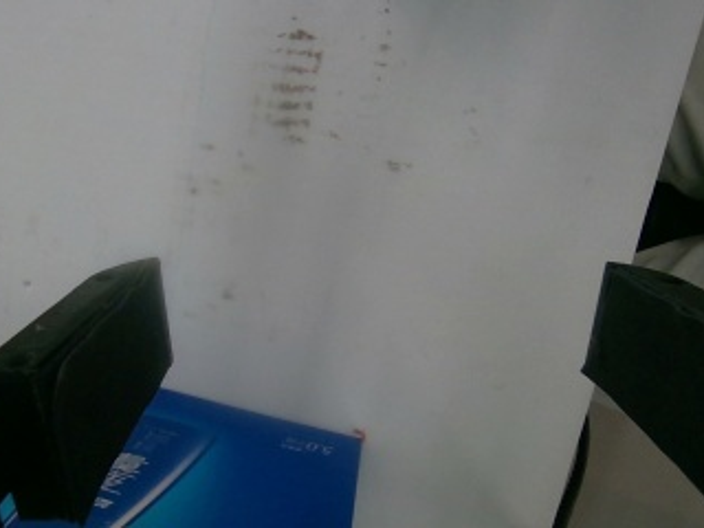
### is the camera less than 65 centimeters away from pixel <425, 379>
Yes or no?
yes

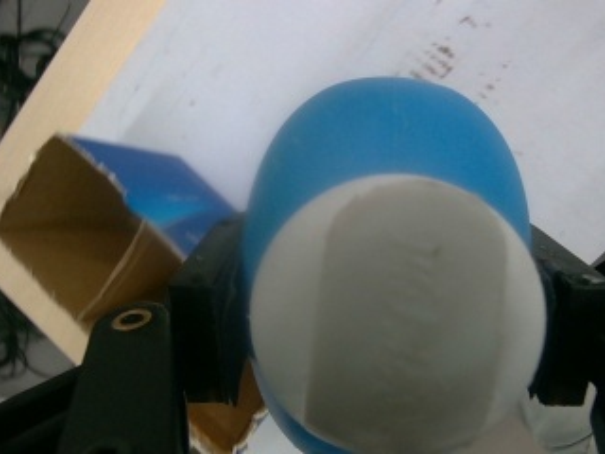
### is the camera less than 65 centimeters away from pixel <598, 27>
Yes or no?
yes

